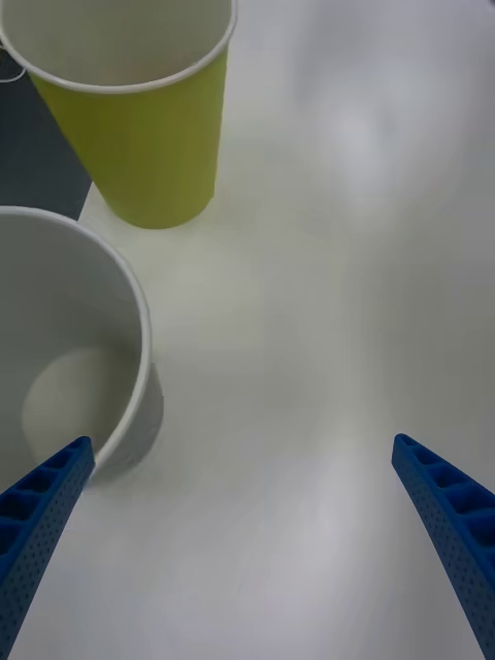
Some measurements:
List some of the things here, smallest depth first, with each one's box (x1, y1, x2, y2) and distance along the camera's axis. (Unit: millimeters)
- yellow-green paper cup: [0, 0, 237, 228]; 317 mm
- white paper cup: [0, 207, 163, 491]; 464 mm

